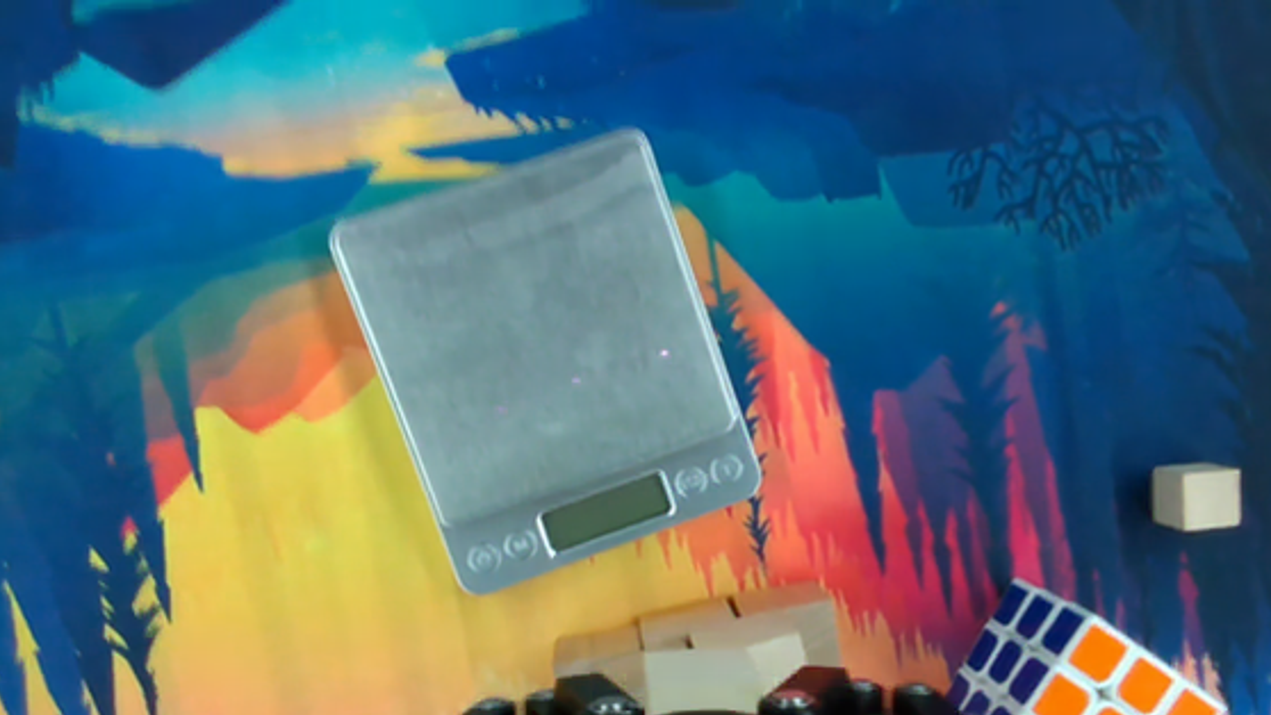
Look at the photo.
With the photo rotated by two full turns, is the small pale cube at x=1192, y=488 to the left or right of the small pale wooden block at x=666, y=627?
right
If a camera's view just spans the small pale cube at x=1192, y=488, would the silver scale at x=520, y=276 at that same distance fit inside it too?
no
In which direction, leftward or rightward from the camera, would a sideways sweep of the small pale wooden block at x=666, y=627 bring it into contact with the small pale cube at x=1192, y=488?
rightward
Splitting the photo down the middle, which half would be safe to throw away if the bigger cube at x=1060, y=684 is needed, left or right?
left
